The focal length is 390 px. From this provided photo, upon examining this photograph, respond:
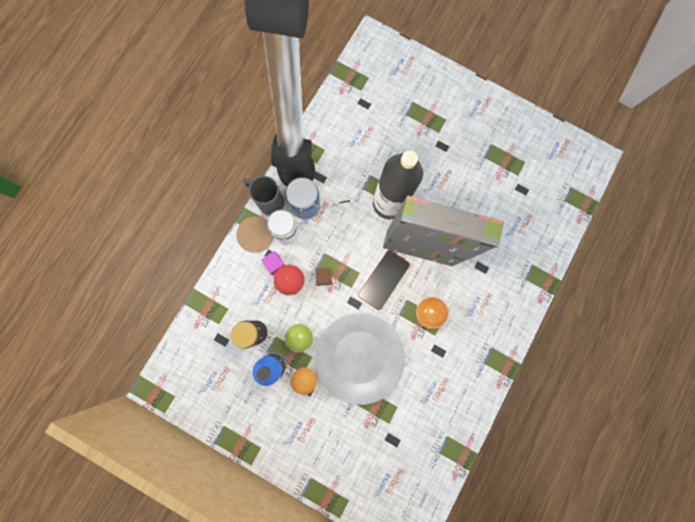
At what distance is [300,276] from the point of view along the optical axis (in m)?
0.97

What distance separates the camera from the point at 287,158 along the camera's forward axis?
0.92 meters

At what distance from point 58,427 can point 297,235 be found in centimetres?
62.8

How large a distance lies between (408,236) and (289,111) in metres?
0.36

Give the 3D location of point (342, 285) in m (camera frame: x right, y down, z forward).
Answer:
(-0.013, 0.065, 1.033)

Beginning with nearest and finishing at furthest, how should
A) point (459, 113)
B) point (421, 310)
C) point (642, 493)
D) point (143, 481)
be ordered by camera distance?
point (143, 481) < point (421, 310) < point (459, 113) < point (642, 493)

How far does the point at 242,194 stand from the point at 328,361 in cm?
115.9

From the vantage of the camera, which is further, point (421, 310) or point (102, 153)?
point (102, 153)

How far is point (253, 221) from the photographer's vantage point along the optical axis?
3.434 feet

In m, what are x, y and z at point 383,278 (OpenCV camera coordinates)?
(0.096, 0.047, 1.031)

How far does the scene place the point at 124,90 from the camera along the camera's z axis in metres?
1.94

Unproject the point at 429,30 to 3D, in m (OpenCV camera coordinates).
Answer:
(0.429, -1.202, 2.040)

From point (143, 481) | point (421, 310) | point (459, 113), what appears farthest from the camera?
point (459, 113)

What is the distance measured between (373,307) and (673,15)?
223.3cm

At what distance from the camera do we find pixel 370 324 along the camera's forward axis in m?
1.01

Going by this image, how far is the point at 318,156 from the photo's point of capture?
1082 mm

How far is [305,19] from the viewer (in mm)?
640

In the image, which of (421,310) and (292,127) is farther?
(421,310)

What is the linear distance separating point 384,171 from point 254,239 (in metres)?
0.41

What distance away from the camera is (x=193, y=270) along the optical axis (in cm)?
182.9

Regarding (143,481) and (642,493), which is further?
(642,493)

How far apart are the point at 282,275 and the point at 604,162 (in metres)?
0.95

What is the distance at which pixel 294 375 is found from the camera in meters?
0.95
